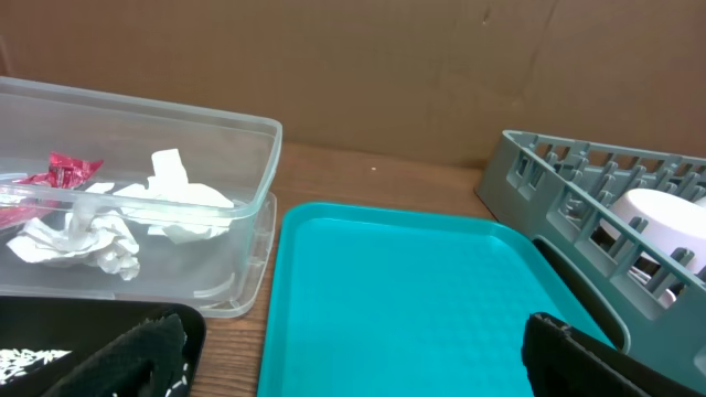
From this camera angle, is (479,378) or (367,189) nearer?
(479,378)

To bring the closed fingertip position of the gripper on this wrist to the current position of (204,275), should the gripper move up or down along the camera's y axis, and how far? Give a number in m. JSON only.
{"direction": "down", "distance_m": 0.025}

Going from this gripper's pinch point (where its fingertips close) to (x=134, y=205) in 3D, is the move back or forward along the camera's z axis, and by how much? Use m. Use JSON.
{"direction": "forward", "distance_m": 0.128}

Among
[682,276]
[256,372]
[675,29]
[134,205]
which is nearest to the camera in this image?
[134,205]

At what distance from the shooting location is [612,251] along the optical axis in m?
0.348

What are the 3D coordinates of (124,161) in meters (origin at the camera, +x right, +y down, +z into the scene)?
(-0.251, -0.041, 0.388)

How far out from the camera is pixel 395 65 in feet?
1.829

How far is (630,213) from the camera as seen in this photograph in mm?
406

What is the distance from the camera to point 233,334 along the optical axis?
0.897 ft

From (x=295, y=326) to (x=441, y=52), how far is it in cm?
45.8

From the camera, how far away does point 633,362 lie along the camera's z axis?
0.220ft

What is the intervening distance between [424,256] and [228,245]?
0.223m

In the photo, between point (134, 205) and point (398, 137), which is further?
point (398, 137)

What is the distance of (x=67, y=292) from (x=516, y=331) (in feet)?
1.237

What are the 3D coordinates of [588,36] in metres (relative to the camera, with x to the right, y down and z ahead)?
(0.364, -0.253, 0.552)

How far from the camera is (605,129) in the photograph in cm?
63.4

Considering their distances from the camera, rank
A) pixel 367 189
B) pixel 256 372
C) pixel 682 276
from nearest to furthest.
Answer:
pixel 256 372 < pixel 682 276 < pixel 367 189

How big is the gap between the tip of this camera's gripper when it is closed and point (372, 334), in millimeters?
217

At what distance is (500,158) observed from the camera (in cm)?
52.2

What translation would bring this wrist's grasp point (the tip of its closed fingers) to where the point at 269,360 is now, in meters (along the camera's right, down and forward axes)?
(-0.058, 0.078, 0.152)

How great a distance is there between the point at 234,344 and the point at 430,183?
1.286 feet

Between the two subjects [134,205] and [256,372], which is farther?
[256,372]

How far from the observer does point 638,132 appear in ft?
2.109

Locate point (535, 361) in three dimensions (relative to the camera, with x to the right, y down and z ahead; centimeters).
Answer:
(4.6, 4.1, 9.0)

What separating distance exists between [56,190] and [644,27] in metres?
0.761

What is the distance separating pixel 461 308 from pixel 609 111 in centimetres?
50.9

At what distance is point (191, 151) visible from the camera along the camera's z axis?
38.9 centimetres
